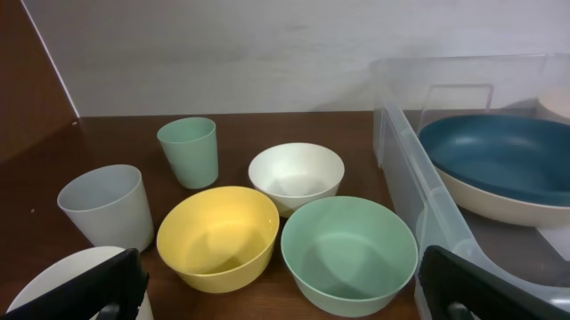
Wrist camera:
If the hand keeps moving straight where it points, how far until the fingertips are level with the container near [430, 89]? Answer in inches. 14.4
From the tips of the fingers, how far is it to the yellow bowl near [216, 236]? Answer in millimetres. 232
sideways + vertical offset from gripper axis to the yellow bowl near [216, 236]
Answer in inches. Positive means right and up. (-2.9, -5.4)
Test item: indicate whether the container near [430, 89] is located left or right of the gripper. right
